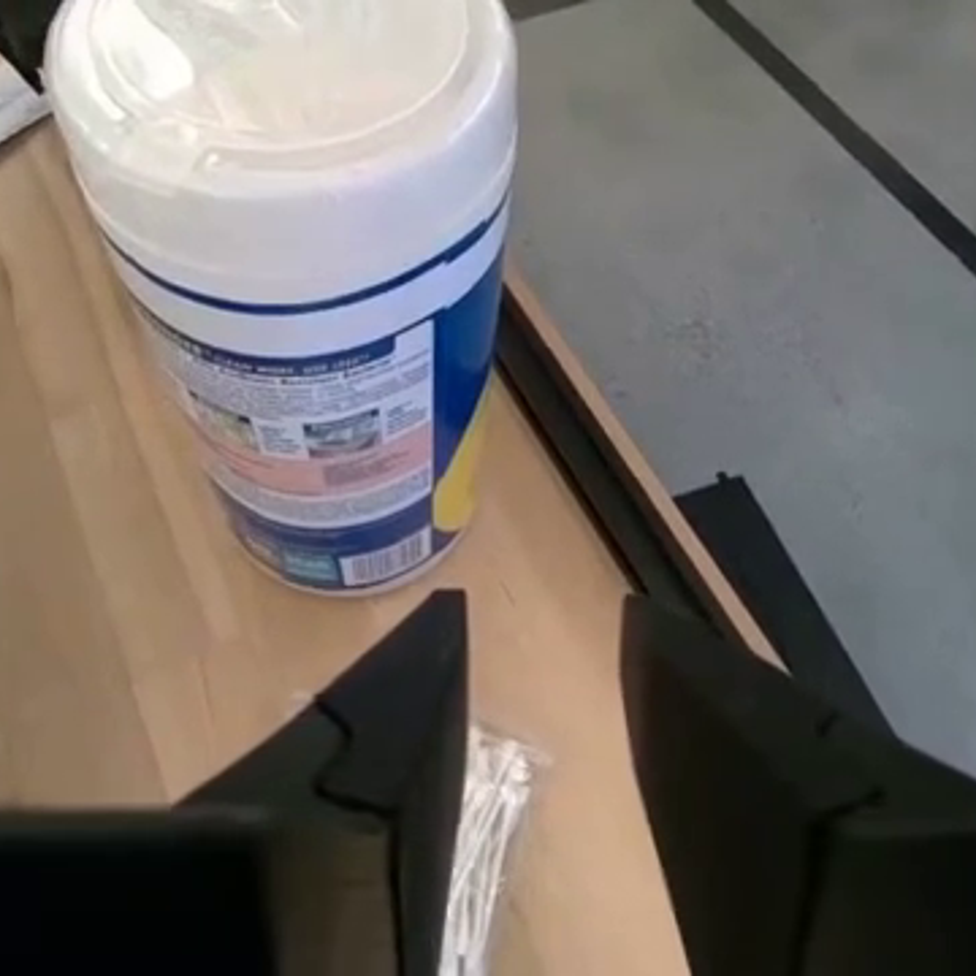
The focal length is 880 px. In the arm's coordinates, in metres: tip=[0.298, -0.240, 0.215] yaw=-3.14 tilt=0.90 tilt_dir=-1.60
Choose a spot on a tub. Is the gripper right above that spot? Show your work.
Tub: pixel (302, 286)
Going straight down, the gripper lands at: (476, 867)
Gap right in the image ≈ -0.045 m
Gap up in the image ≈ 0.095 m
Image right, in the arm's axes = (cos(yaw), sin(yaw)) = (cos(-3.14), sin(-3.14)) = (-1.000, -0.002)
Image up, in the arm's axes = (-sin(yaw), cos(yaw)) = (0.002, -1.000)
Move = gap right × image right + gap up × image up = -0.045 × (-1.000, -0.002) + 0.095 × (0.002, -1.000) = (0.045, -0.095) m
New position = tip + move = (0.298, -0.240) + (0.045, -0.095) = (0.343, -0.335) m
Length of the move = √(0.045² + (-0.095)²) = 0.105 m
Lined up (within 0.02 m)? 0.105 ≥ 0.02, so no
